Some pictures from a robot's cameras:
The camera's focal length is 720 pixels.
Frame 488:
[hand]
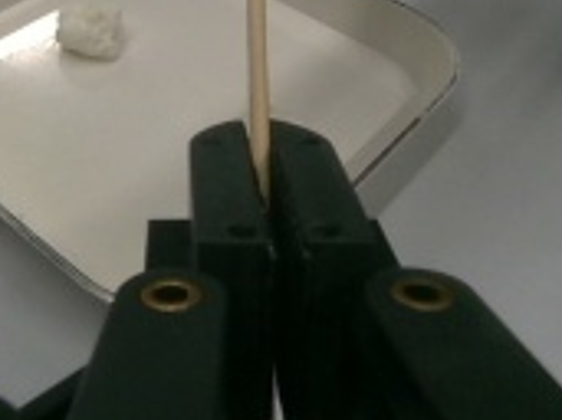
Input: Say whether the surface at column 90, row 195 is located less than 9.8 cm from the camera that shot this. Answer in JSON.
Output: {"answer": false}
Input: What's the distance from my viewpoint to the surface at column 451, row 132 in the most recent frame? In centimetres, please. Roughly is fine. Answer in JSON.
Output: {"answer_cm": 24}
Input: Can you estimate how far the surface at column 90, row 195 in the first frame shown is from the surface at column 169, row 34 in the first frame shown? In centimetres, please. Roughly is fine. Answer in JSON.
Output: {"answer_cm": 8}
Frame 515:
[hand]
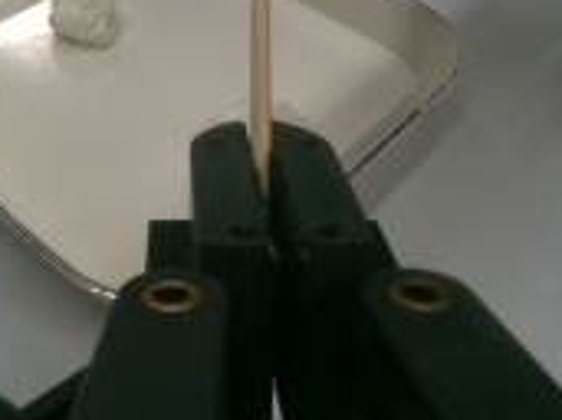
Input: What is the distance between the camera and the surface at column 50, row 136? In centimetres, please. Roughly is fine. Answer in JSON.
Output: {"answer_cm": 20}
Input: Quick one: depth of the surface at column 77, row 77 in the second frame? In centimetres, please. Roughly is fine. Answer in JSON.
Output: {"answer_cm": 21}
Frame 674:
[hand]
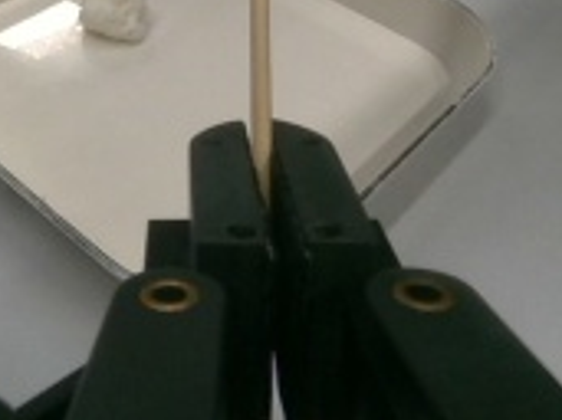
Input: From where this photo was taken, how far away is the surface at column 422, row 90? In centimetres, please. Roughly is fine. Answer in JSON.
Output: {"answer_cm": 23}
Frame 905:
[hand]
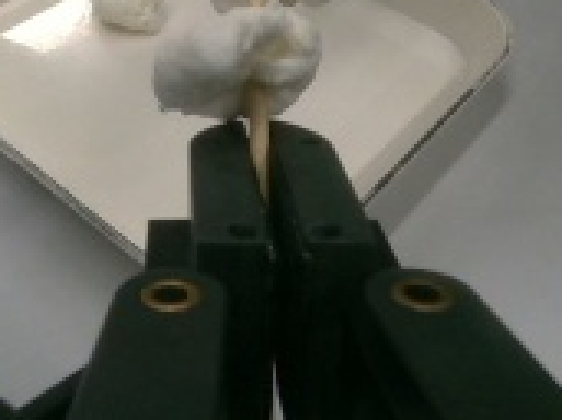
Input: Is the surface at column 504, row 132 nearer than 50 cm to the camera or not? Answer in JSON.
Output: {"answer": true}
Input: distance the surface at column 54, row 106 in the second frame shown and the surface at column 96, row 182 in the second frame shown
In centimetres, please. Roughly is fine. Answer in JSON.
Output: {"answer_cm": 3}
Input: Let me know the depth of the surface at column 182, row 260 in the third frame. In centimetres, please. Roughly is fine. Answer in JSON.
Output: {"answer_cm": 8}
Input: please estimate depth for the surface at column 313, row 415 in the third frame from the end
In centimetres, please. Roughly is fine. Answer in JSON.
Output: {"answer_cm": 8}
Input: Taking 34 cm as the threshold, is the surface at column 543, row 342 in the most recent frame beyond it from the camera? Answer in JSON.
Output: {"answer": false}
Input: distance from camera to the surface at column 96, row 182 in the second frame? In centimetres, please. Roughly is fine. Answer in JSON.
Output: {"answer_cm": 19}
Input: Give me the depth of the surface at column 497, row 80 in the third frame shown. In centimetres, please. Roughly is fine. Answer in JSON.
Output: {"answer_cm": 24}
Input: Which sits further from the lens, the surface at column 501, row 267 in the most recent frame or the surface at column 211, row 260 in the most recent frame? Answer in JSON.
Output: {"answer": "surface at column 501, row 267 in the most recent frame"}
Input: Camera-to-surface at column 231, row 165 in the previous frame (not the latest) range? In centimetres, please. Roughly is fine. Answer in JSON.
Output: {"answer_cm": 9}
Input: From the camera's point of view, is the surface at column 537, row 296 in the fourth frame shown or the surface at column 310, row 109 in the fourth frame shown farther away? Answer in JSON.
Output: {"answer": "surface at column 310, row 109 in the fourth frame shown"}
